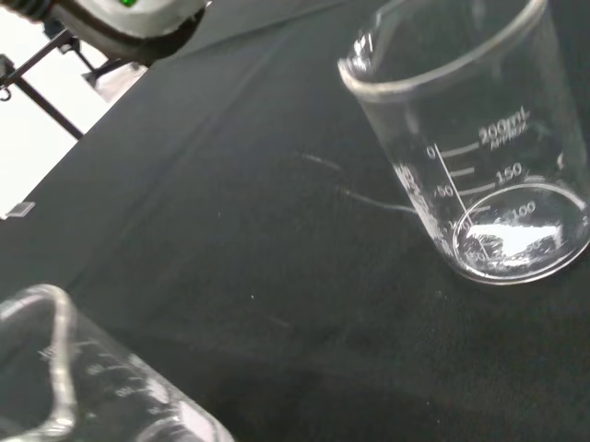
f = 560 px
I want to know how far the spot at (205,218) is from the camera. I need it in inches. 15.1 inches
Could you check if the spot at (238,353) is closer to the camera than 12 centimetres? no
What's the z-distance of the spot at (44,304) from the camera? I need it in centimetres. 19.3 centimetres
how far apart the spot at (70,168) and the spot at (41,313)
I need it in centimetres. 44.7 centimetres
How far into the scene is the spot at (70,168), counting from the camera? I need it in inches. 24.0 inches
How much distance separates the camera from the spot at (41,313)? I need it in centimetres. 19.9 centimetres
